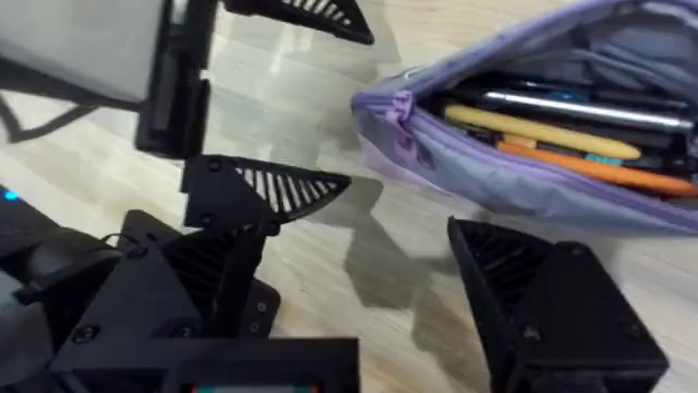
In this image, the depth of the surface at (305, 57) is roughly 35.0 cm.
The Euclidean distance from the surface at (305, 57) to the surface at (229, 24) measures 9.5 cm.
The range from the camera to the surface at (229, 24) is 38.4 cm.
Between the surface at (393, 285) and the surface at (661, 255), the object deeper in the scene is the surface at (393, 285).
